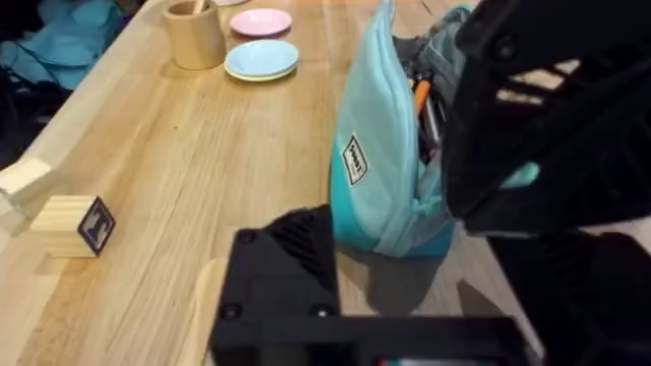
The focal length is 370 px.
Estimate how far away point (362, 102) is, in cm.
20.3
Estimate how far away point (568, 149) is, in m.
0.138
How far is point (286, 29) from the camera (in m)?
0.483
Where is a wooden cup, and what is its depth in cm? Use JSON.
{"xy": [195, 33], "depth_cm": 38.6}
